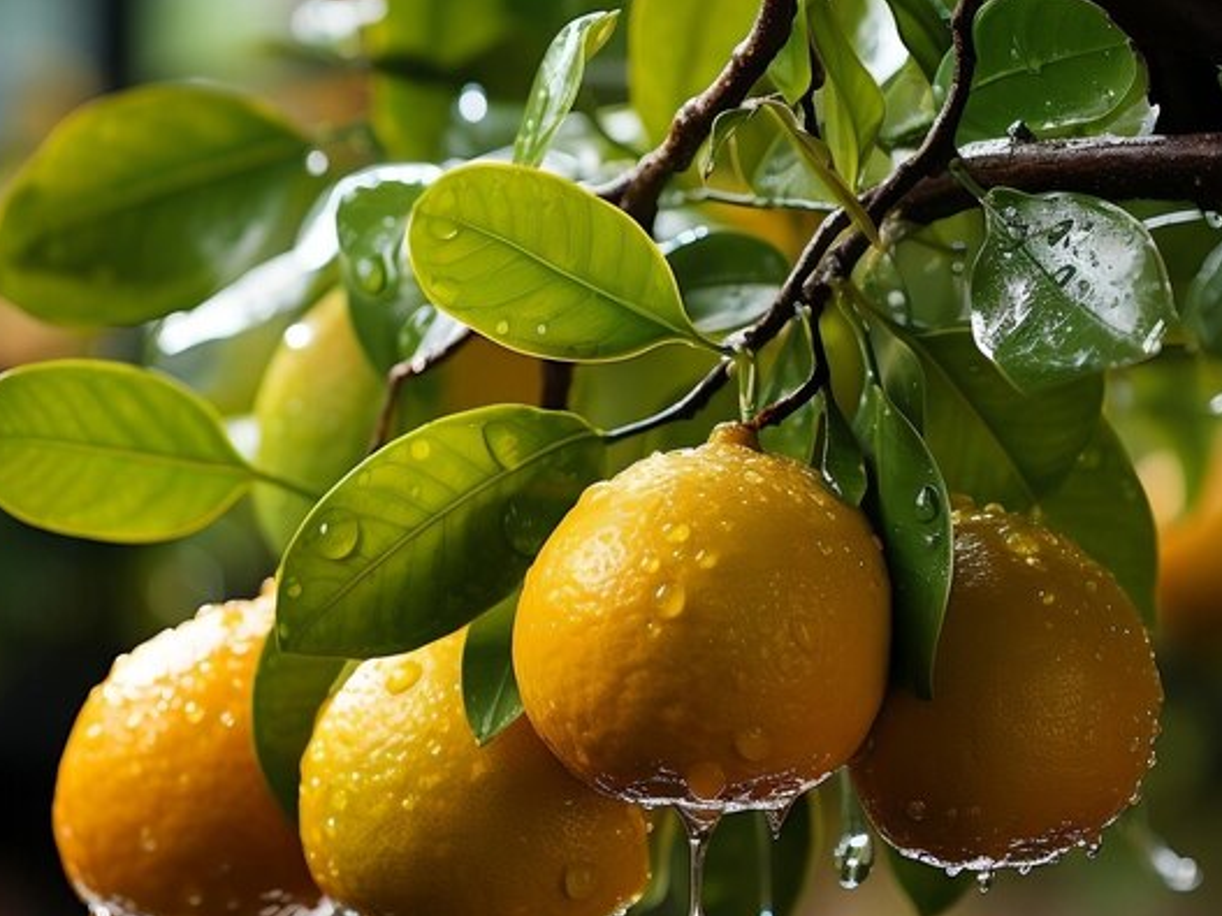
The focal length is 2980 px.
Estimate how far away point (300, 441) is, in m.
0.607
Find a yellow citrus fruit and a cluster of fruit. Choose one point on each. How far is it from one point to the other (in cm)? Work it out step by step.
Yellow citrus fruit: at (703, 631), depth ≈ 46.3 cm
Cluster of fruit: at (620, 731), depth ≈ 46.7 cm
Difference in the image plane ≈ 2.0 cm
Depth difference = 46.7 - 46.3 = 0.4 cm
Distance = √(difference in the image plane² + depth difference²) = √(2.0² + 0.4²) = 2.0 cm
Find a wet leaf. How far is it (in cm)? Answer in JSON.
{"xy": [147, 205], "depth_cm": 68.6}
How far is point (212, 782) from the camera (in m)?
0.563
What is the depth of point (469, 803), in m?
0.506
